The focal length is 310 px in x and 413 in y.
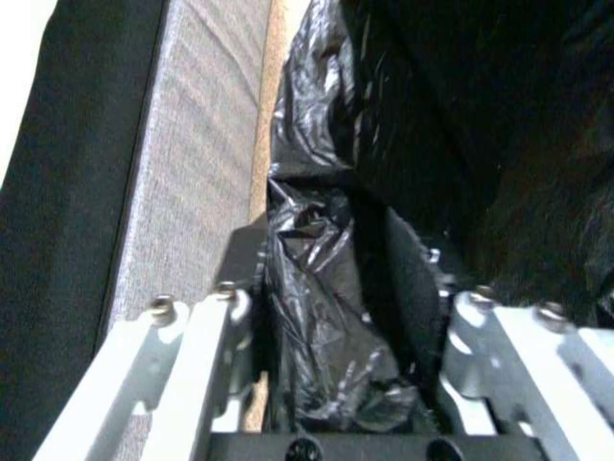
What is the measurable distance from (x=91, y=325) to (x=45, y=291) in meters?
0.04

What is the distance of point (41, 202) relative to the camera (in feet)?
0.68

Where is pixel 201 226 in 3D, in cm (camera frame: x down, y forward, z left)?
(0.0, 34.5, 11.5)

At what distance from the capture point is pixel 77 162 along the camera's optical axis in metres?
0.23

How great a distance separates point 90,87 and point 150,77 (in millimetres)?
70

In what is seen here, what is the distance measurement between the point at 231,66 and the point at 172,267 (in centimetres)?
23.9

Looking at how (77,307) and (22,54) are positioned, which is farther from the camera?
(77,307)

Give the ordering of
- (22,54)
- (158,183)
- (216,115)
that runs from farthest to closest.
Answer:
(216,115), (158,183), (22,54)

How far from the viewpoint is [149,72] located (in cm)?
30.9

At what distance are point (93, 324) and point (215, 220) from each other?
0.16m

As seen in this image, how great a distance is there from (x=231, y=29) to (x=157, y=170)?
226mm

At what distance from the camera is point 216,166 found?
0.38 m

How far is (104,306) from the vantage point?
0.791ft

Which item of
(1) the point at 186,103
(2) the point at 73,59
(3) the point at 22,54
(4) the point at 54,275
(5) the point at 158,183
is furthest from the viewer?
(1) the point at 186,103

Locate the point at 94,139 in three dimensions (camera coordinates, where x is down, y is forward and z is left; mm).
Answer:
(-53, 247, 168)

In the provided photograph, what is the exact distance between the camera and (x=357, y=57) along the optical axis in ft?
0.44

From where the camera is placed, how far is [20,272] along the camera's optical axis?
0.19 metres

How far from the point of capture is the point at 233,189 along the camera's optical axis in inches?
15.85

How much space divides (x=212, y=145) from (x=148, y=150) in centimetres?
9.2

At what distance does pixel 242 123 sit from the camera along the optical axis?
0.44 metres

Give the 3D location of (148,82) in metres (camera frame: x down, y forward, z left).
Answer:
(-0.108, 0.306, 0.155)

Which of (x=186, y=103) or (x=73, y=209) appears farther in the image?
(x=186, y=103)

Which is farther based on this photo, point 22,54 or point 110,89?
point 110,89
